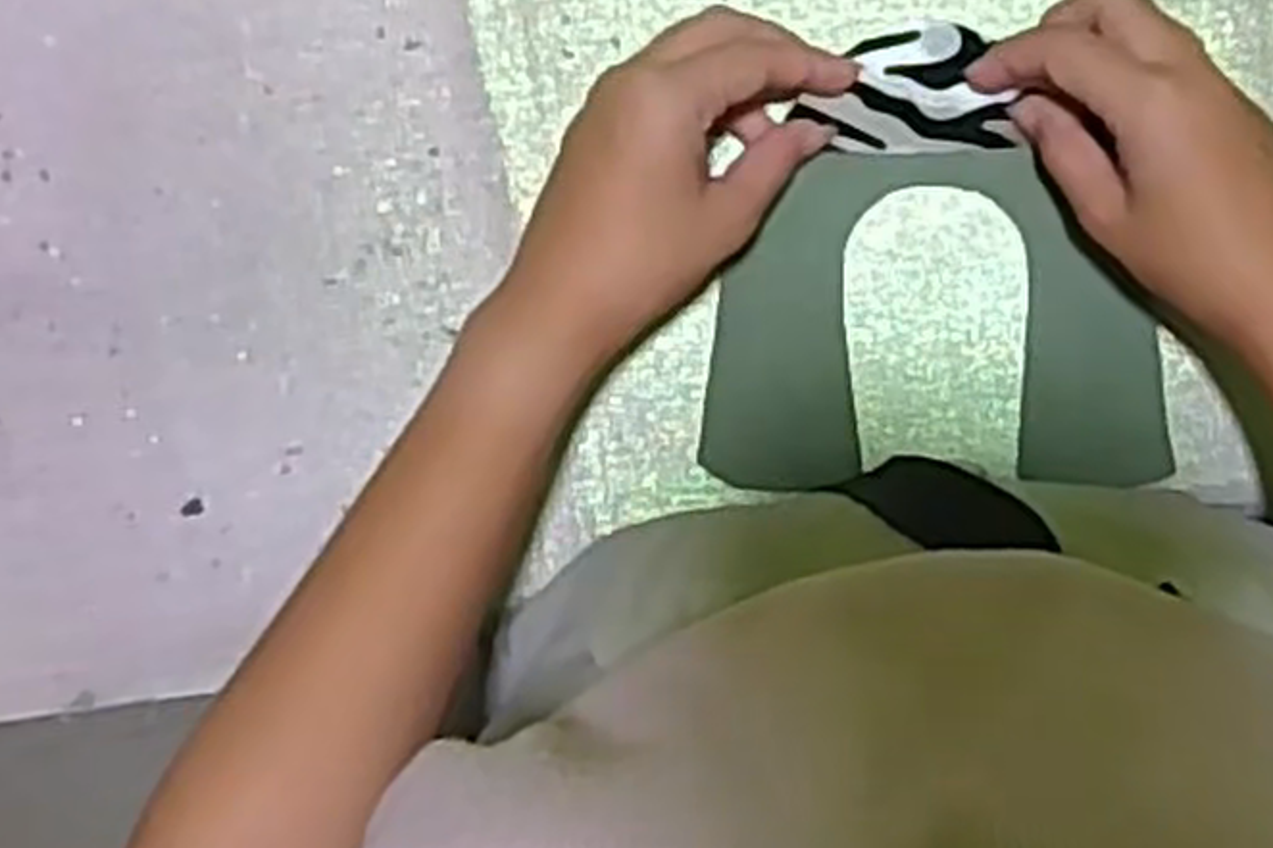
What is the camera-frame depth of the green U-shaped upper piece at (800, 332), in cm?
50.8
